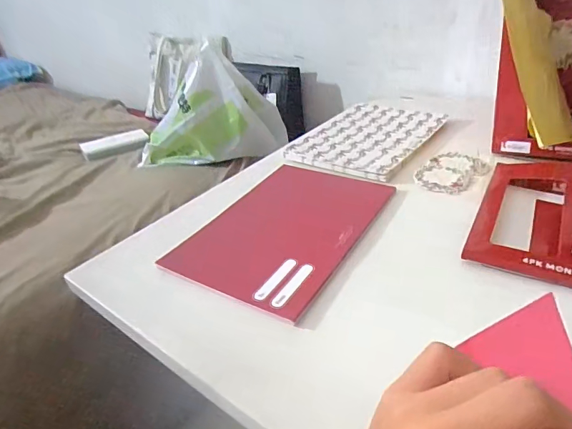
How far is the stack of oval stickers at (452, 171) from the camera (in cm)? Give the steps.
Edge pixels: (420, 166), (484, 175)
Real span ≈ 8.9 cm
Span in the image = √((484 - 420)² + (175 - 166)²) = 65 px
Focal length ≈ 410 px
Distance from the camera = focal length × real span / span in the image = 410 × 8.9 / 65 = 56.1 cm
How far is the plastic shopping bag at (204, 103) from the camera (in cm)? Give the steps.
Edge pixels: (149, 134), (287, 134)
Real span ≈ 29.3 cm
Span in the image = 287 - 149 = 138 px
Distance from the camera = focal length × real span / span in the image = 410 × 29.3 / 138 = 87.1 cm
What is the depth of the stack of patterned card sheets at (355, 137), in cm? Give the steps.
Edge pixels: (283, 157), (447, 117)
Real span ≈ 28.0 cm
Span in the image = √((447 - 283)² + (157 - 117)²) = 169 px
Distance from the camera = focal length × real span / span in the image = 410 × 28.0 / 169 = 67.9 cm
